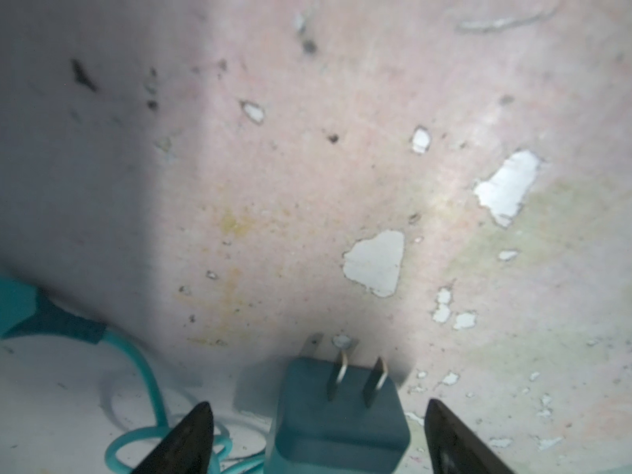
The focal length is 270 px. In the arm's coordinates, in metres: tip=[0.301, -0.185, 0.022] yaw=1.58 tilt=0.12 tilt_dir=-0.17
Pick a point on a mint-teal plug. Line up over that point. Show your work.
Mint-teal plug: at (337, 423)
Where the gripper would land: (319, 383)
Error right in the image: about 0.006 m
Error up in the image: about 0.015 m, after correcting for the viewing angle (in raw pixels, the point is below the landing spot)
Image right, in the arm's axes = (cos(yaw), sin(yaw)) = (cos(1.58), sin(1.58)) = (-0.009, 1.000)
Image up, in the arm's axes = (-sin(yaw), cos(yaw)) = (-1.000, -0.009)
Move = error right * image right + error up * image up = 0.006 * (-0.009, 1.000) + 0.015 * (-1.000, -0.009) = (-0.015, 0.006) m
New position = tip + move = (0.301, -0.185) + (-0.015, 0.006) = (0.286, -0.179) m
Distance to move = sqrt((-0.015)^2 + 0.006^2) = 0.016 m
Lined up already (within 0.02 m)? 0.016 < 0.02, so yes
